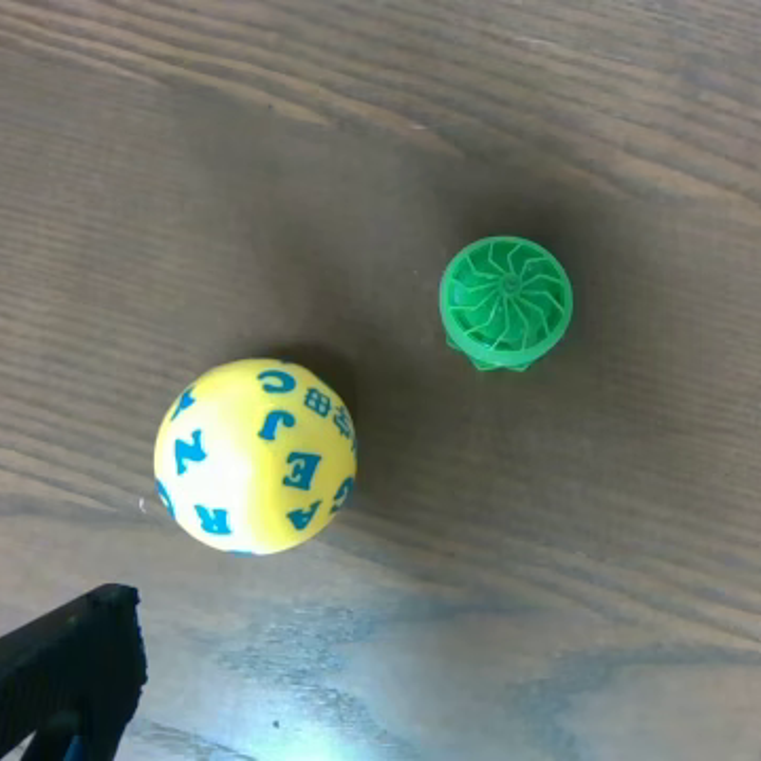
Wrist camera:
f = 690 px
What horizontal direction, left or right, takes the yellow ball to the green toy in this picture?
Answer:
right
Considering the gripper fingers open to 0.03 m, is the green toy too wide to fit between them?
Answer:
yes
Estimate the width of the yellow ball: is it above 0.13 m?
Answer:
no
